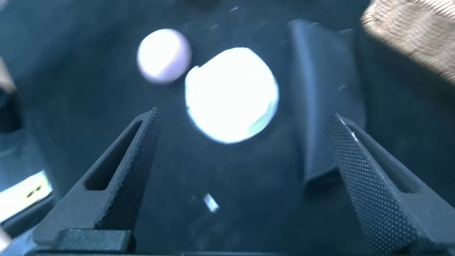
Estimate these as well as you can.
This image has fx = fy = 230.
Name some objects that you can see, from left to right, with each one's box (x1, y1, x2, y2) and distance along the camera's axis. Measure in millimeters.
- white ball: [137, 29, 191, 84]; 299 mm
- small white scrap: [204, 193, 219, 213]; 270 mm
- dark blue plastic object: [289, 20, 365, 183]; 226 mm
- beige wicker basket: [362, 0, 455, 83]; 208 mm

